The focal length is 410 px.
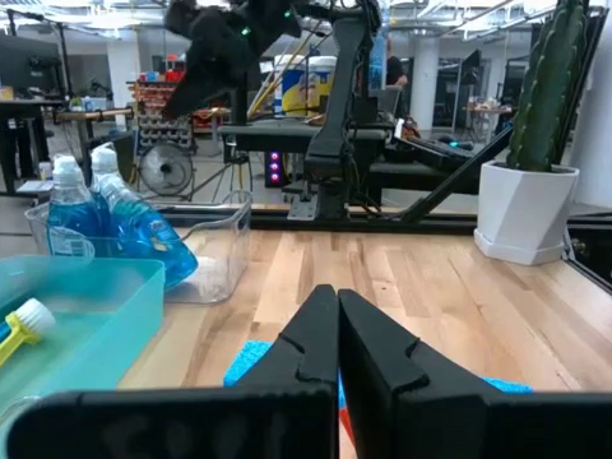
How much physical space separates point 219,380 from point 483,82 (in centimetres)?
436.4

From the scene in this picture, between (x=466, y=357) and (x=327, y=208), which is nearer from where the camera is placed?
(x=466, y=357)

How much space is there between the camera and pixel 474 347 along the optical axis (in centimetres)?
44.6

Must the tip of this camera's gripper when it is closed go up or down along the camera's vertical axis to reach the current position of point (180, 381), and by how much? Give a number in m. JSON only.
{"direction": "down", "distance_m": 0.123}

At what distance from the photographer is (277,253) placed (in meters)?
0.667

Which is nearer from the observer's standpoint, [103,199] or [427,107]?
[103,199]

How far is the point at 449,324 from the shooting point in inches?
19.23

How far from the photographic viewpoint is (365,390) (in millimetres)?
75

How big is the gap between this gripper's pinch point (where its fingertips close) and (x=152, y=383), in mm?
334

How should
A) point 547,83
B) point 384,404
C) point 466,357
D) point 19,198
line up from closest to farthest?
point 384,404
point 466,357
point 547,83
point 19,198

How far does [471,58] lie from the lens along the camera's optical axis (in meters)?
3.954

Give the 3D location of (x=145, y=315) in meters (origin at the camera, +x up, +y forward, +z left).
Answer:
(-0.089, 0.425, 0.166)

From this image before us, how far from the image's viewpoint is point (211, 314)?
0.499 metres

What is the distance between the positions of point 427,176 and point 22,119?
3.711 m

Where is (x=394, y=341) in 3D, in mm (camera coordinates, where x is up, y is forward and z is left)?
(-20, 75, -16)

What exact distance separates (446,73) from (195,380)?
4.269 meters

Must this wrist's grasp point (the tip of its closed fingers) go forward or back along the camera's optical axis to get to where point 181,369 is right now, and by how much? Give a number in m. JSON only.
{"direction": "forward", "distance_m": 0.289}

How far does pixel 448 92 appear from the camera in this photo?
13.327 feet

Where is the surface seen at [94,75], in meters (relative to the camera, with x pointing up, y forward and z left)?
(1.661, 4.423, 2.284)

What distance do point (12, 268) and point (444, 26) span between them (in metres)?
4.305

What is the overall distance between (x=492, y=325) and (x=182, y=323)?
0.364 meters

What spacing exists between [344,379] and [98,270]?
451mm

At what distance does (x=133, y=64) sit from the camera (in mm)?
4360

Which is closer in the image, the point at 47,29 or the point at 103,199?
the point at 103,199

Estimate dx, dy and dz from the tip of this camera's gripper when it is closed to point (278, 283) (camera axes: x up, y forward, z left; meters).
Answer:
(-0.056, 0.466, 0.048)

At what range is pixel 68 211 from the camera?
0.474 metres

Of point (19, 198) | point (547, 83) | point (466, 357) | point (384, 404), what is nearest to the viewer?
point (384, 404)
